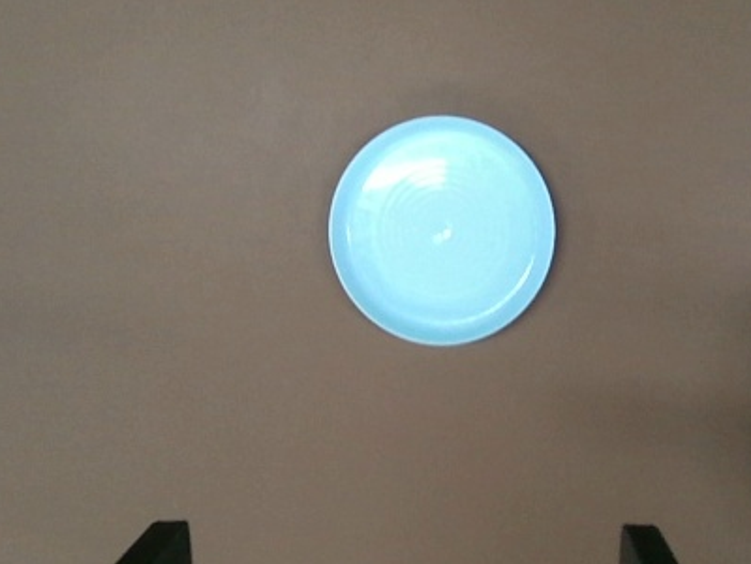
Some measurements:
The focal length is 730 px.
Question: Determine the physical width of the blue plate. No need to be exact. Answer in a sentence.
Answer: My estimate is 187 mm.

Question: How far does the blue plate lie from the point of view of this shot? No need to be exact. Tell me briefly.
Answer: Depth: 608 mm.

